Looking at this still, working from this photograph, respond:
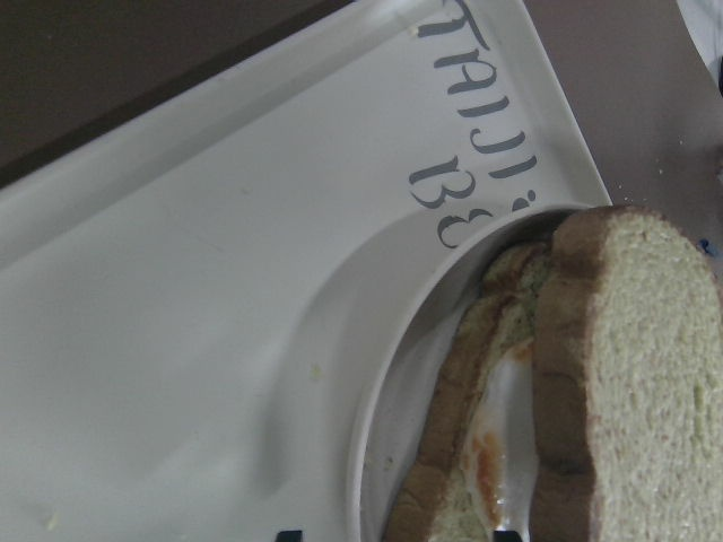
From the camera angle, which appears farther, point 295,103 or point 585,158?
point 585,158

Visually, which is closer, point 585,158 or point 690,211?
point 585,158

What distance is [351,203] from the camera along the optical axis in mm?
187

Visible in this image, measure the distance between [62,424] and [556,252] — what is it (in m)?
0.163

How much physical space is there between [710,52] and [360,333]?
11.25 inches

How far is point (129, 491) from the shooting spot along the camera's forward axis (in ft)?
0.493

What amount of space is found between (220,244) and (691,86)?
28.9 centimetres

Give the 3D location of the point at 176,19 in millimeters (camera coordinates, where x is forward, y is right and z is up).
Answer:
(158, -56, 77)

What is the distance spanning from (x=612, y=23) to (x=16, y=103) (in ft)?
0.872

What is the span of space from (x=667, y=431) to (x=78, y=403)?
0.189 m

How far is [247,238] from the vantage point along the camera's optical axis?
0.552 feet

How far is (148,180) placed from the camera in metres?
0.153

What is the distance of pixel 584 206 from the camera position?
0.244 meters

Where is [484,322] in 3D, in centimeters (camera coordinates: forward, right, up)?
(19.2, 4.5, -1.8)

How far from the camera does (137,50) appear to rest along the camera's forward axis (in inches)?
6.01

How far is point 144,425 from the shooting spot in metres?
0.152

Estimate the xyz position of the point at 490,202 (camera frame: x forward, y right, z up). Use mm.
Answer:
(220, 54, 30)

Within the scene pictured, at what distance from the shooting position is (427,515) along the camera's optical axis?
0.567 feet

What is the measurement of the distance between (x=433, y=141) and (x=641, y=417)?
123 mm

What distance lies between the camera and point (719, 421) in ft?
0.665

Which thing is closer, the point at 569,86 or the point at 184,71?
the point at 184,71

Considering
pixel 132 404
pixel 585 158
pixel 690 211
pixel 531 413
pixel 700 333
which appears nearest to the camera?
pixel 132 404

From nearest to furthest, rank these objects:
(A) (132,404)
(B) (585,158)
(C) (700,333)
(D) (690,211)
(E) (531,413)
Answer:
(A) (132,404), (E) (531,413), (C) (700,333), (B) (585,158), (D) (690,211)
